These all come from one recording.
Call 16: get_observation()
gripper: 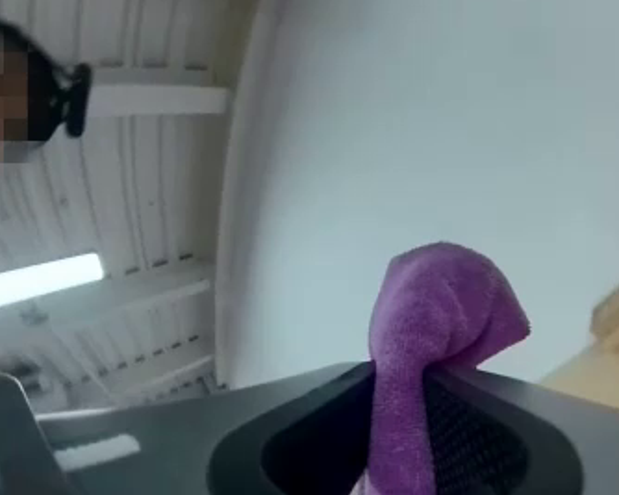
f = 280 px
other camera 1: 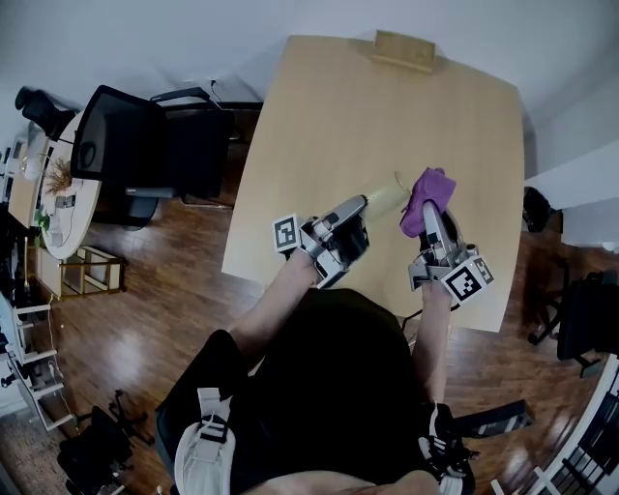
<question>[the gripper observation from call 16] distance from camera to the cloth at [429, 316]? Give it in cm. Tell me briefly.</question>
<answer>Depth: 9.7 centimetres.</answer>
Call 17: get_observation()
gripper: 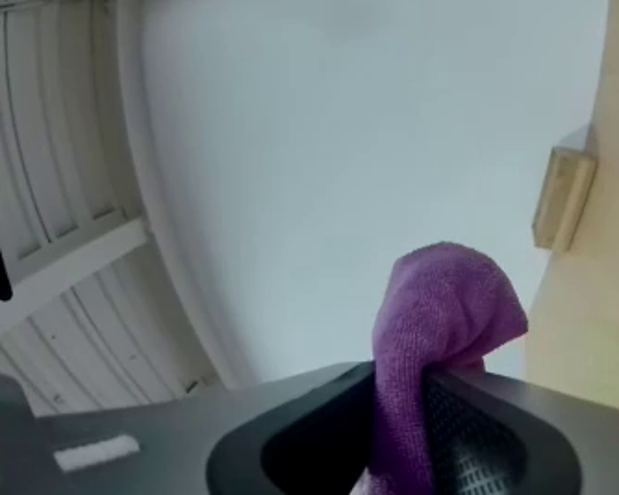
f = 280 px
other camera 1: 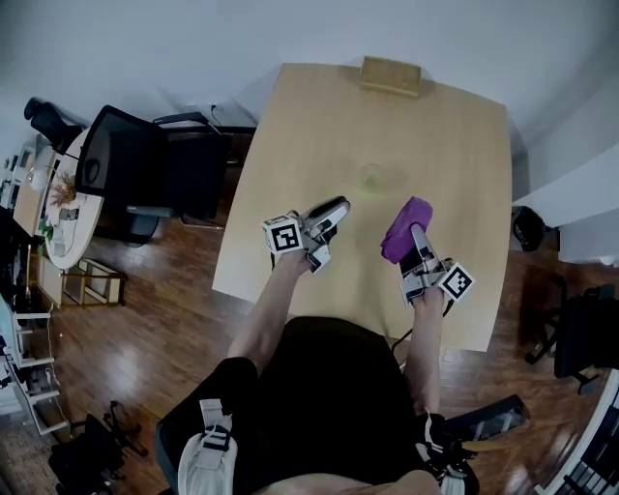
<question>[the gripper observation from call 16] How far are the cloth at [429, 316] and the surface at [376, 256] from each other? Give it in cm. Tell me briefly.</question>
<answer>Around 94.7 centimetres.</answer>
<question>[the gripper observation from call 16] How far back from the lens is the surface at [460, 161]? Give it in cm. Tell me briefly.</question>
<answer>66.3 centimetres from the camera.</answer>
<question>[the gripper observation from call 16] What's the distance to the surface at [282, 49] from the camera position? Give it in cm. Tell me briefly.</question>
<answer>117.5 centimetres, roughly.</answer>
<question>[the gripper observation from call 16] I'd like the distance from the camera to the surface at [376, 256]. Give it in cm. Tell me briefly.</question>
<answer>Roughly 102.3 centimetres from the viewpoint.</answer>
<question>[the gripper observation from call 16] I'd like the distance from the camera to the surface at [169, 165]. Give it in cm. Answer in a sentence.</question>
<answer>It's 187.3 centimetres away.</answer>
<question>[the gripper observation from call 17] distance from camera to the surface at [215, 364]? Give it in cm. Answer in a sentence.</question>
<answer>The surface at [215, 364] sits about 206.0 centimetres away.</answer>
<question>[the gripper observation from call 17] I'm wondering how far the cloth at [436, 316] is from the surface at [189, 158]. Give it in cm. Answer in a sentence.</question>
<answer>The distance is about 135.0 centimetres.</answer>
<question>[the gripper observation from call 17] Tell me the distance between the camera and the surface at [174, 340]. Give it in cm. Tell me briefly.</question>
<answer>Approximately 220.2 centimetres.</answer>
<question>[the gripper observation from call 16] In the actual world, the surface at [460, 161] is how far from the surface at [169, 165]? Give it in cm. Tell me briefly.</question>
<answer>Just about 183.7 centimetres.</answer>
